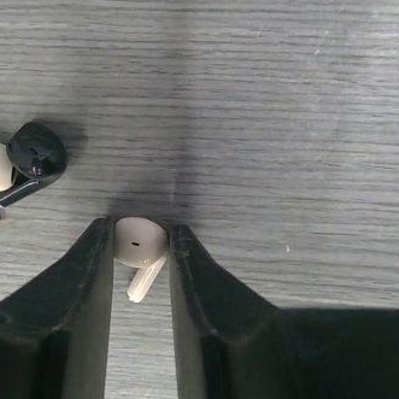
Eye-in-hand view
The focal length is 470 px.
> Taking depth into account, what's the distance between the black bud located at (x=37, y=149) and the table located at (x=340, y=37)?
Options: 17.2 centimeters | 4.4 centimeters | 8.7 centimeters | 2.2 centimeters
8.7 centimeters
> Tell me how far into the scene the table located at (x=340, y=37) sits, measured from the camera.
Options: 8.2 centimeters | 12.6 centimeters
12.6 centimeters
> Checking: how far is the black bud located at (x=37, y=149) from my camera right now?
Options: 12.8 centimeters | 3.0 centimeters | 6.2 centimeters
12.8 centimeters
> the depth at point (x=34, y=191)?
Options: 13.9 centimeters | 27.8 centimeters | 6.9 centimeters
13.9 centimeters
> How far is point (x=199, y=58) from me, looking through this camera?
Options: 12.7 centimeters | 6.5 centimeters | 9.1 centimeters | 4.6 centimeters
12.7 centimeters
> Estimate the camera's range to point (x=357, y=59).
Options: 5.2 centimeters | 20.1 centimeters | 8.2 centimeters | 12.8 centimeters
12.8 centimeters
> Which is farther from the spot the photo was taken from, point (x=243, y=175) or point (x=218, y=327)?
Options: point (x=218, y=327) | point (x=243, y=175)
point (x=243, y=175)
